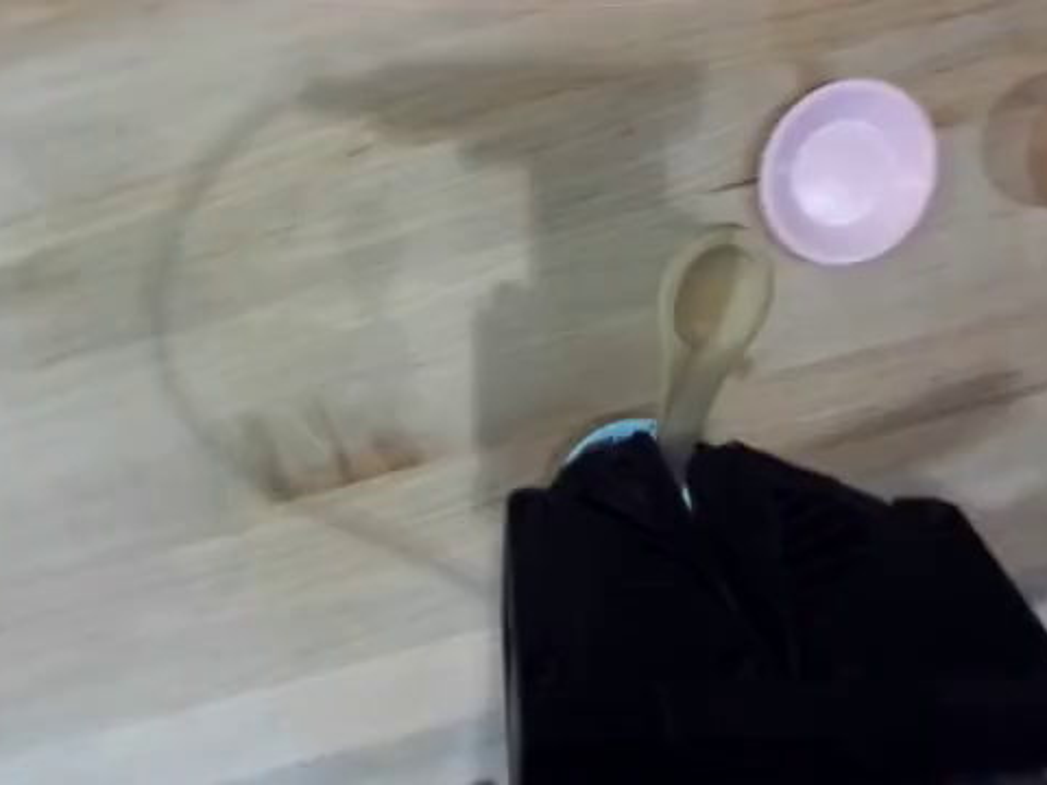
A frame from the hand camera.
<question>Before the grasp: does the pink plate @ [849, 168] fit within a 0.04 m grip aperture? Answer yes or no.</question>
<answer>no</answer>
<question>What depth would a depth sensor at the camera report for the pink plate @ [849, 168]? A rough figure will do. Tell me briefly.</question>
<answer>0.36 m.</answer>
